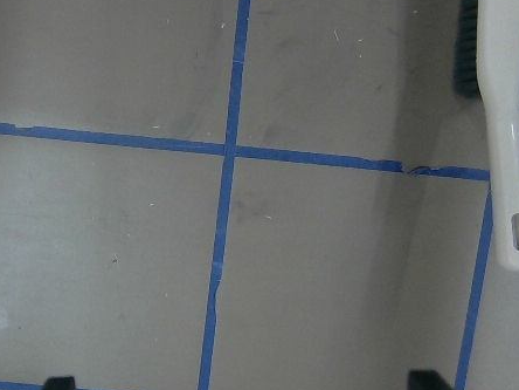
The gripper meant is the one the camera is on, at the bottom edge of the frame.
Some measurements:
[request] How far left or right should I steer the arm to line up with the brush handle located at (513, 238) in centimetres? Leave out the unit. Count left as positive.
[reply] -22.1
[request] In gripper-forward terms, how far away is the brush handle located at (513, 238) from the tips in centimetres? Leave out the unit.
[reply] 24.6
